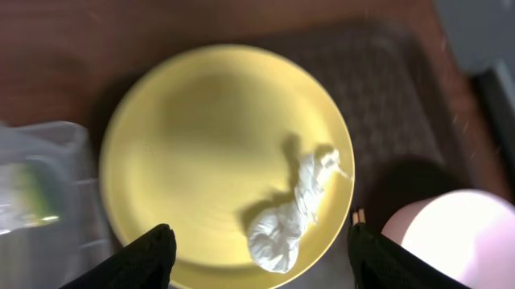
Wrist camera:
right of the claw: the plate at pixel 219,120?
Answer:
No
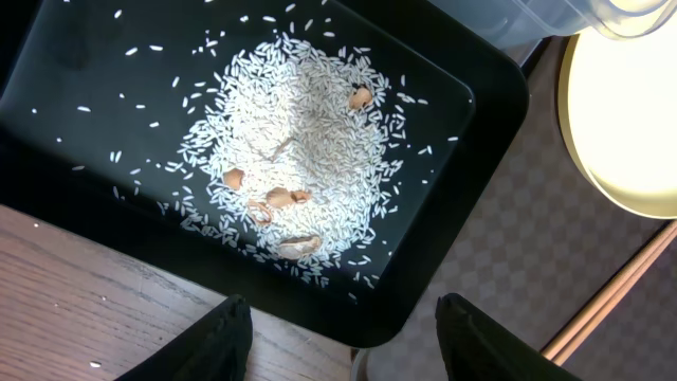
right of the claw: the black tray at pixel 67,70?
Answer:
No
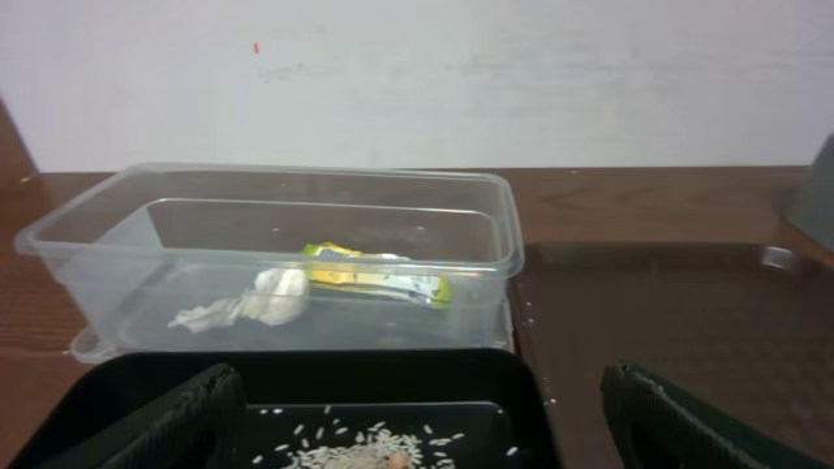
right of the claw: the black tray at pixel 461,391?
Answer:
Yes
